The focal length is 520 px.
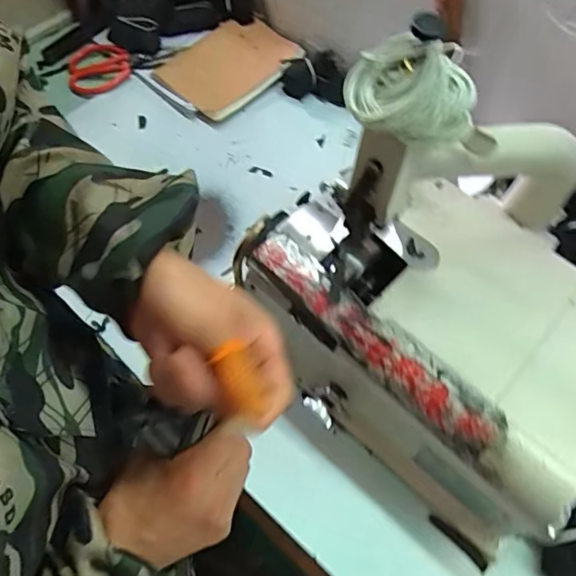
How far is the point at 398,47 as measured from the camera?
32.9cm

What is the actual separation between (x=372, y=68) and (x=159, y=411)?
10.15 inches

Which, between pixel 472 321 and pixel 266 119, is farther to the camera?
pixel 266 119

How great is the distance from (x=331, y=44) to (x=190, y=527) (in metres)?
0.696

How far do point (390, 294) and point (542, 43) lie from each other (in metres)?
0.342

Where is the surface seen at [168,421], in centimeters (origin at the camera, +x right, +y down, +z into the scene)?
(-7.4, 8.3, 32.1)

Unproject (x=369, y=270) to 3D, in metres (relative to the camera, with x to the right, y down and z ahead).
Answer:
(0.081, -0.018, 0.514)

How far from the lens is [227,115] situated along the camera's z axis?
0.757 meters

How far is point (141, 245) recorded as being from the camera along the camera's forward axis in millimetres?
306

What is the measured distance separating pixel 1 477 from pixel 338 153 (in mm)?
625

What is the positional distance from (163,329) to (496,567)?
1.383 feet

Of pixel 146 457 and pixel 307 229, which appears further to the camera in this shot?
pixel 307 229

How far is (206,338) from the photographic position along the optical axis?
0.285 m

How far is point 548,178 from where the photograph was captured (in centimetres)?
45.4

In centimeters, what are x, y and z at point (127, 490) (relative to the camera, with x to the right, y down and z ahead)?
(-10.4, 13.1, 33.4)

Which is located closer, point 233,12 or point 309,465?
point 309,465

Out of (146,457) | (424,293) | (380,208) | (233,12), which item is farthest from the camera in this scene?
(233,12)

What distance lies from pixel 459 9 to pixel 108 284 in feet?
1.693

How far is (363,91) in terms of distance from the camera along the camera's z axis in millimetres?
337

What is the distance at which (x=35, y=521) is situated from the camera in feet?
0.865

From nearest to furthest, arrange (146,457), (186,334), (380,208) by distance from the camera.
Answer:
1. (186,334)
2. (146,457)
3. (380,208)

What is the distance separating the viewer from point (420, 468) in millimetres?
510

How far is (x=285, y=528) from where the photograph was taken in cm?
51.3
